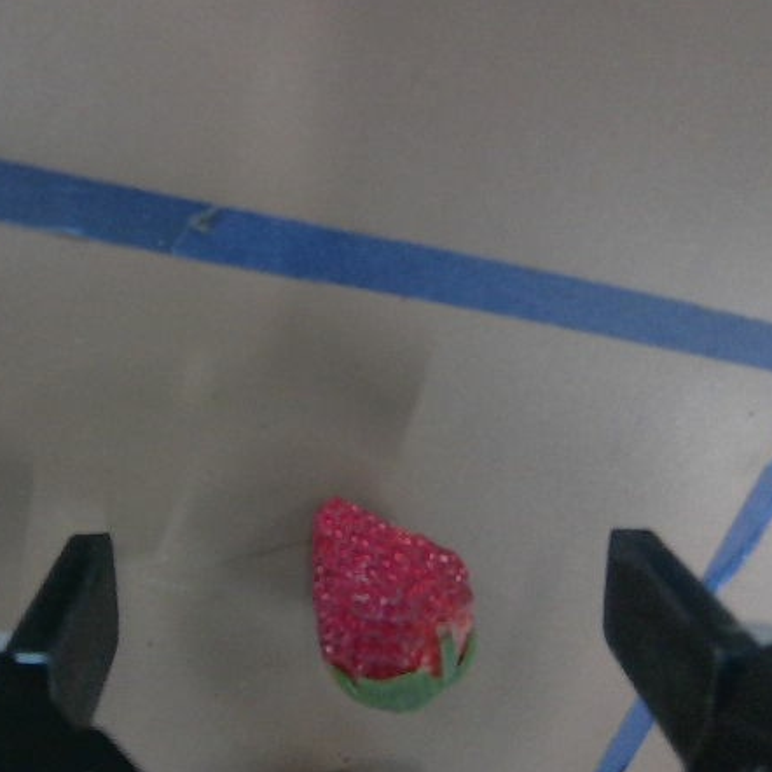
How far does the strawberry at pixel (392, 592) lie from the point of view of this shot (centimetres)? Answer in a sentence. Looking through the camera, the strawberry at pixel (392, 592) is about 14.3 centimetres away.
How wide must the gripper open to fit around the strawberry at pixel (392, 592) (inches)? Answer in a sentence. The physical width of the strawberry at pixel (392, 592) comes out to 1.1 inches.
